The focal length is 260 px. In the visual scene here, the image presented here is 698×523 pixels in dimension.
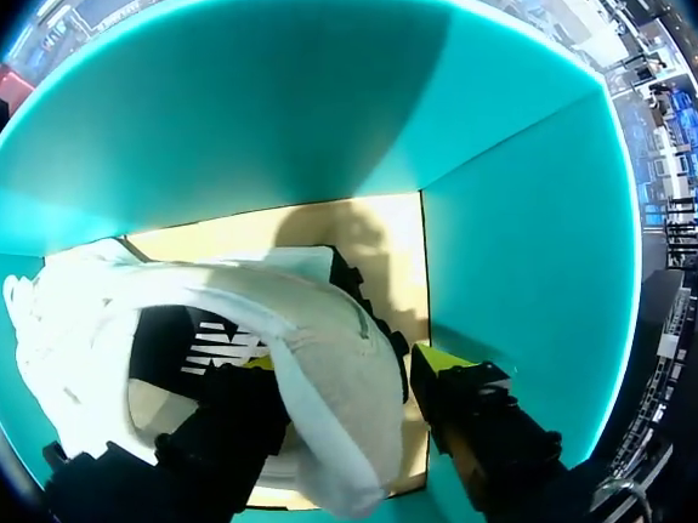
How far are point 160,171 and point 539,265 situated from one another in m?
0.134

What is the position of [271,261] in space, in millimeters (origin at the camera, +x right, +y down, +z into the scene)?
(-43, 0, 138)

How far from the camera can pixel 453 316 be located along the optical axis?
0.138 m

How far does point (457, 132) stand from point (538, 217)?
4.0 cm

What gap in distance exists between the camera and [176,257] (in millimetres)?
140

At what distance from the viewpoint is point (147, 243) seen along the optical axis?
13.6cm

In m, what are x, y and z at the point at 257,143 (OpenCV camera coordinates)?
(-0.027, -0.034, 0.067)

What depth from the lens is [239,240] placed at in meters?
0.145

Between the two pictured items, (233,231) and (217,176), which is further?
(233,231)

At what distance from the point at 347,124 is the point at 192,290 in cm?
6.8

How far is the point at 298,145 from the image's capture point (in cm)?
7.3

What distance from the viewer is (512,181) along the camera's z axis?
78mm

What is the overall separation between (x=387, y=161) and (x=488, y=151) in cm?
4.3

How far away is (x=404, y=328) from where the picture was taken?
166 millimetres

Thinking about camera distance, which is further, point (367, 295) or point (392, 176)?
point (367, 295)

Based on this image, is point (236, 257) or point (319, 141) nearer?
point (319, 141)

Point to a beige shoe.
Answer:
[317,327]

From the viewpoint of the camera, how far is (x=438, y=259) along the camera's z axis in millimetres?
148
